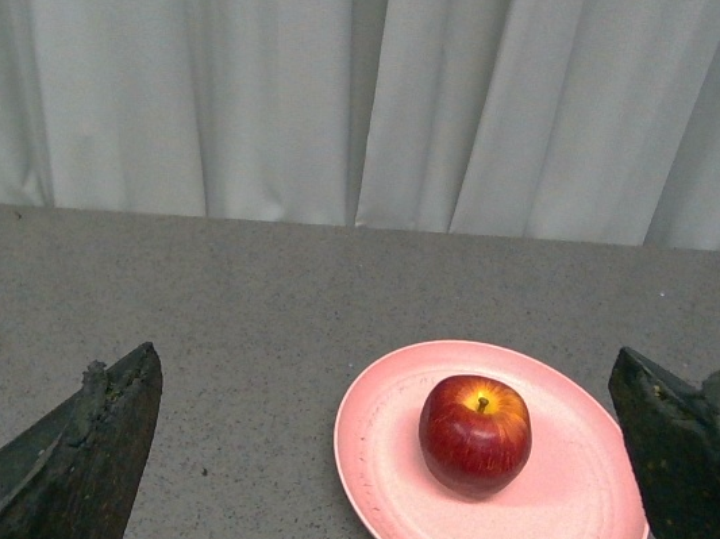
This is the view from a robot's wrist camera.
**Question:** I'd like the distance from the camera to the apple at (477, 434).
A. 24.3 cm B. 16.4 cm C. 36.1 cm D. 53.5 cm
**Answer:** C

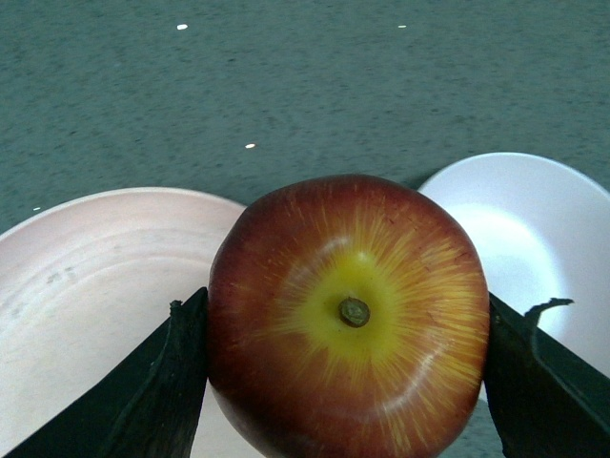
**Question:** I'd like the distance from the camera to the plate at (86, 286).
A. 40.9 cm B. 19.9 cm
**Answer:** B

